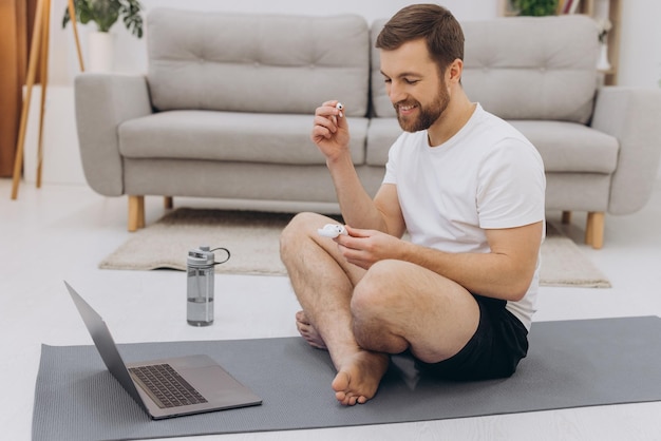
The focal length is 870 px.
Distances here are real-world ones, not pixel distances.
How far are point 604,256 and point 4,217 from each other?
2.46m

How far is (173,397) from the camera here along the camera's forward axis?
1785 millimetres

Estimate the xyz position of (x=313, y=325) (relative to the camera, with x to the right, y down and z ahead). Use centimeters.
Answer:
(-4, 25, 208)

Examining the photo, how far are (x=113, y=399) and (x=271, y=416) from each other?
337 millimetres

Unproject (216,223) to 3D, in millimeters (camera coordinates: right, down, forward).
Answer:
(-483, 11, 3689)

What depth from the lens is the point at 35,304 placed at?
8.10 feet

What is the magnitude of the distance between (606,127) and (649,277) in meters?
0.82

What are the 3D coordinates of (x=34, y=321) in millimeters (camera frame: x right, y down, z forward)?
(-790, 269, 2314)

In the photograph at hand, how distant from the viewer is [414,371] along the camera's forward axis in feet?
6.54

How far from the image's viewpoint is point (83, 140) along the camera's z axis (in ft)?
11.4

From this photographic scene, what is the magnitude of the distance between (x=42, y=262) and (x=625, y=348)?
1892 mm

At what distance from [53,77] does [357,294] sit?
3.90 meters

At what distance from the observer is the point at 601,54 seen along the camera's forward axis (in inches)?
195

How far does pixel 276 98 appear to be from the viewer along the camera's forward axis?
389 cm

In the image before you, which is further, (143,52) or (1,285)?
(143,52)

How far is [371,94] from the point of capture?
4004 mm

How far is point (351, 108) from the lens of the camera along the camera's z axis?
12.8 ft

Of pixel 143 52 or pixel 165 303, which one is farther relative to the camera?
pixel 143 52

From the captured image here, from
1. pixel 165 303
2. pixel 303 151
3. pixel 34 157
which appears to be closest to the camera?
pixel 165 303

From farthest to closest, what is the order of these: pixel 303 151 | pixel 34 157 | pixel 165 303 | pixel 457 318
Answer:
pixel 34 157 > pixel 303 151 > pixel 165 303 > pixel 457 318

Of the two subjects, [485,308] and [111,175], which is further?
[111,175]

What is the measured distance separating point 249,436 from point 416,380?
456mm

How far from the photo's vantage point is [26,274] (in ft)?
9.11
